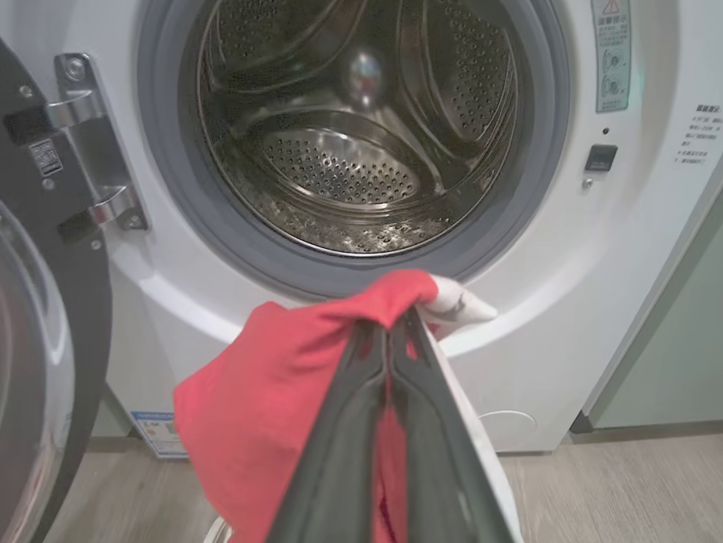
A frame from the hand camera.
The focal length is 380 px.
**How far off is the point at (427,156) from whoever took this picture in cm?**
70.4 centimetres.

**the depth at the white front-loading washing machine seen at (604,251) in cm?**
34.4 centimetres.

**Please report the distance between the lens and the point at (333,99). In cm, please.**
66.6 centimetres.

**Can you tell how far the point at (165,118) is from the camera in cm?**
30.2 centimetres.

